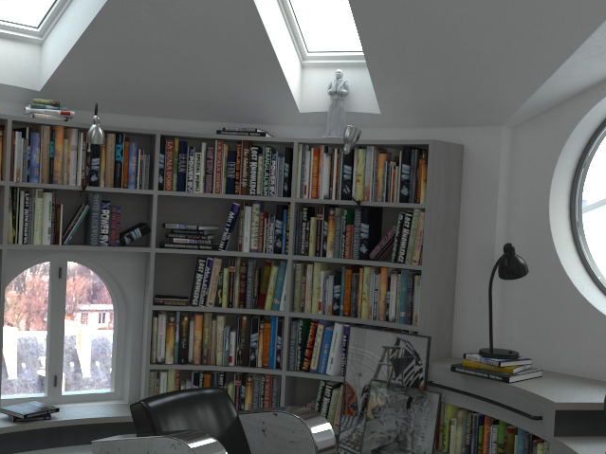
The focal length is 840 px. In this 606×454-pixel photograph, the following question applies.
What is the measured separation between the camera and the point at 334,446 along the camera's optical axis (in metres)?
3.80

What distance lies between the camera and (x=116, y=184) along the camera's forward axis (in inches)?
215

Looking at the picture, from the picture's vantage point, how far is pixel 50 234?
5.32 meters

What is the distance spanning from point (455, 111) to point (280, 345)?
1.92 metres

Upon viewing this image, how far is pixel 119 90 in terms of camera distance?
556 centimetres

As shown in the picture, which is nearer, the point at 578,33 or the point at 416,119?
the point at 578,33

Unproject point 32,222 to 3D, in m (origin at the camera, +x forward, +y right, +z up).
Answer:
(5.27, -1.68, 0.03)

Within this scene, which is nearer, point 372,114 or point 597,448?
point 597,448

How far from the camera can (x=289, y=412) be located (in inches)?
150

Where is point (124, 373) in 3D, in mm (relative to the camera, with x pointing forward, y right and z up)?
(5953, -1258, -1039)

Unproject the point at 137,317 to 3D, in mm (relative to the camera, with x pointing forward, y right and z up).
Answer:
(5862, -1152, -633)

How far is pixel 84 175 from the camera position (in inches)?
212

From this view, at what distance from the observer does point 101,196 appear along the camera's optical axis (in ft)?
18.7

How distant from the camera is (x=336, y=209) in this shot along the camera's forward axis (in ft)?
18.2

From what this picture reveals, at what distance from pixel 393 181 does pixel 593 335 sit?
1521mm

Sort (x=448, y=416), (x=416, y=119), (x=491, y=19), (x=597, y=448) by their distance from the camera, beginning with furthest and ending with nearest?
1. (x=416, y=119)
2. (x=448, y=416)
3. (x=491, y=19)
4. (x=597, y=448)

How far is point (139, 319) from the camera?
5.87 metres

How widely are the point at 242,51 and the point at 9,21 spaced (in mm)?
1422

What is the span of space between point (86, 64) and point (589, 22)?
2996 millimetres

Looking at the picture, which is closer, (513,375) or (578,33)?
(578,33)

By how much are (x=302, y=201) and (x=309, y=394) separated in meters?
1.38

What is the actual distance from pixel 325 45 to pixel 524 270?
15394 millimetres

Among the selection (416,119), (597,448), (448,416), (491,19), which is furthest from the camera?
(416,119)
